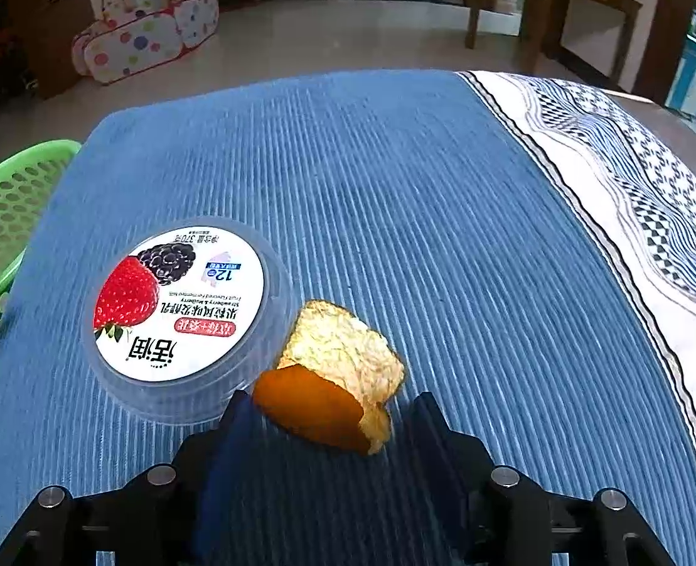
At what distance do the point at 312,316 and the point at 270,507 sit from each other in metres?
0.067

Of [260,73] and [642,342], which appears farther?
[260,73]

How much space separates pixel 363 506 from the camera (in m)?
0.111

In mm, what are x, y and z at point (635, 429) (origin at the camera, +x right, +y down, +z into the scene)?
(121, 59, 119)

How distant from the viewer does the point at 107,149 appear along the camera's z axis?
0.811 ft

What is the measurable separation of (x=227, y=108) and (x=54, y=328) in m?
0.201

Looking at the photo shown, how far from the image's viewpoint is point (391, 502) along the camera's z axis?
111 millimetres

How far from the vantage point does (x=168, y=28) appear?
82.42 inches

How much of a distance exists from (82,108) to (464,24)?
308.0 cm

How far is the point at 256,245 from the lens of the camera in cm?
15.8

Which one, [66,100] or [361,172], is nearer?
[361,172]

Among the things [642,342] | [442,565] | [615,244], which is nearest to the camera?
[442,565]

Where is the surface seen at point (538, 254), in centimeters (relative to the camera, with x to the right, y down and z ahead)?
(9.5, -1.5, 17.6)

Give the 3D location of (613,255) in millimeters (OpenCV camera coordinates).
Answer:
(145, -17, 175)

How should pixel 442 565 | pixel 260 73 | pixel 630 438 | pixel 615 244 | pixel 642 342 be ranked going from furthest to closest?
pixel 260 73
pixel 615 244
pixel 642 342
pixel 630 438
pixel 442 565

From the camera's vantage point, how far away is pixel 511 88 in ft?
0.942

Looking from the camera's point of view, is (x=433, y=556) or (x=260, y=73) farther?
(x=260, y=73)

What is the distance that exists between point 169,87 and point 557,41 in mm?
2796

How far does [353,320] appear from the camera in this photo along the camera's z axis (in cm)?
13.3

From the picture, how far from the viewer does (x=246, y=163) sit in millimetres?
222

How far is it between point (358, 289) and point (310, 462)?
74 mm

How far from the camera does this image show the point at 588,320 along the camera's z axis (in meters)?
0.152

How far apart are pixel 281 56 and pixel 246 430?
2.562 metres
